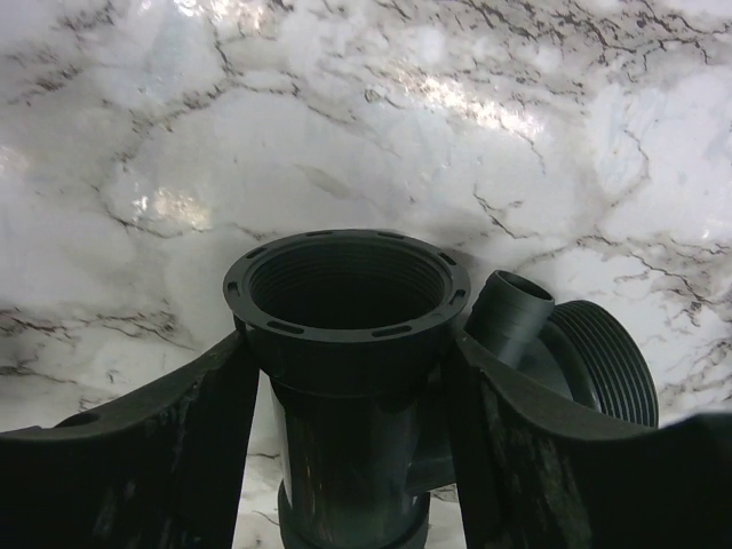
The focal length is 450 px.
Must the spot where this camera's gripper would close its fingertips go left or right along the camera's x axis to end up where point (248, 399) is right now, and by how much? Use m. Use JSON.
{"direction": "left", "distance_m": 0.024}

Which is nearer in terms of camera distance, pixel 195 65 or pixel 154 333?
pixel 195 65

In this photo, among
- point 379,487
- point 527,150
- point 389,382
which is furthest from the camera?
point 527,150

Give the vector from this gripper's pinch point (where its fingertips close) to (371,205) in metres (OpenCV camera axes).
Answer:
(0.007, -0.045, 0.011)

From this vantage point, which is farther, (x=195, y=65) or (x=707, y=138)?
(x=707, y=138)

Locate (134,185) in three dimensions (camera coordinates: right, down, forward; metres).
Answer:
(-0.076, -0.030, 0.145)

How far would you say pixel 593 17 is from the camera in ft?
0.483

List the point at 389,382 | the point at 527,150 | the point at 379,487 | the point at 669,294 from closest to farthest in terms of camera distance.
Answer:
the point at 389,382
the point at 379,487
the point at 527,150
the point at 669,294

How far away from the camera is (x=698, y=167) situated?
17.4 cm

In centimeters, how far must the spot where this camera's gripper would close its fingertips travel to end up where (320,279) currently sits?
2.4

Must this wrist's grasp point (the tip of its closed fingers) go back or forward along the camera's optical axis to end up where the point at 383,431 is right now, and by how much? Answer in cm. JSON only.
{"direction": "back", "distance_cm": 2.3}

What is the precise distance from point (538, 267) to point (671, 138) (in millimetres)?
68

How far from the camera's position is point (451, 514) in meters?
0.105

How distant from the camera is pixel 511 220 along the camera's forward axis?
17.0 cm

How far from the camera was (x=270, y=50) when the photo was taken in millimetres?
137

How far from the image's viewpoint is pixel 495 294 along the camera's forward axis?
0.496ft

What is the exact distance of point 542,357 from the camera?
156mm

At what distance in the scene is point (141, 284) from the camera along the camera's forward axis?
158 millimetres

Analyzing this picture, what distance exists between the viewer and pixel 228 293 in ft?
0.409

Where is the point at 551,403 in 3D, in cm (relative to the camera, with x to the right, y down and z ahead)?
(3.4, 2.4, 8.3)

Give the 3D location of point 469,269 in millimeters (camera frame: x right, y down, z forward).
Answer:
(39, -3, 175)

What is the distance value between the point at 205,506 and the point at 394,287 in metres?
0.094

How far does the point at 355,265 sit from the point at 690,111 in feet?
0.449

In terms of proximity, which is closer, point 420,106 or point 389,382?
point 389,382

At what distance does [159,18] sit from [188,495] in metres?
0.128

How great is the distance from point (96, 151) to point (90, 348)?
0.072 m

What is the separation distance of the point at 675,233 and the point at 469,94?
0.108m
